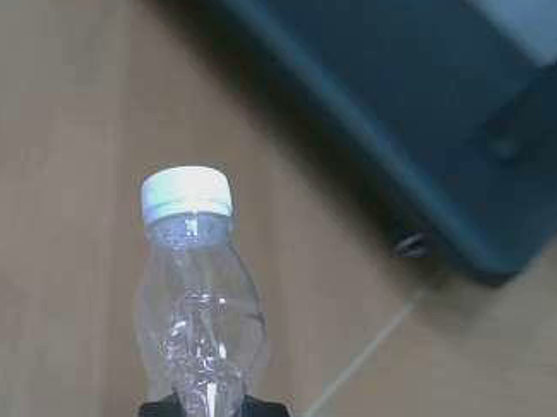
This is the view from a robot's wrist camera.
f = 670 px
[request] Depth reading at the point at (506,150) in millimeters?
[reply] Approximately 609 mm
[request] So how far away from us is the point at (460,64) in this picture in millimeters?
[reply] Approximately 750 mm
[request] How much farther than the point at (165,146) is the point at (475,308) from the camera in millimeters?
[reply] Approximately 83 mm
